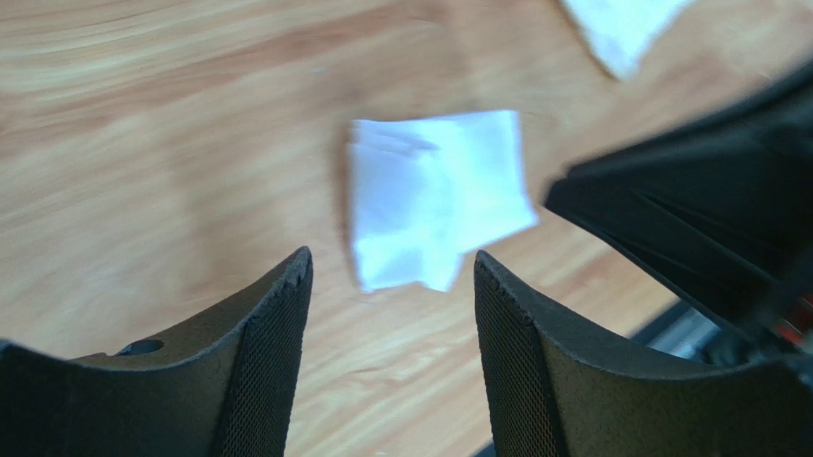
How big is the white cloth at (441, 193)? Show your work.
Real size ≈ 10.3 cm
Opposite edges: (436, 117), (448, 289)
Size in pixels = √((448 − 436)² + (289 − 117)²) = 172 px
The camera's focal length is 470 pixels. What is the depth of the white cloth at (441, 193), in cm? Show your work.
Distance from the camera = focal length × real size ÷ size in pixels = 470 × 10.3 ÷ 172 = 28.1 cm
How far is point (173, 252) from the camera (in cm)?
22.3
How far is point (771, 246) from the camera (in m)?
0.146
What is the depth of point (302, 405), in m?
0.250
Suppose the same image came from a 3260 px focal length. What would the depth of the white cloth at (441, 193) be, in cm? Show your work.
Distance from the camera = focal length × real size ÷ size in pixels = 3260 × 10.3 ÷ 172 = 195.2 cm
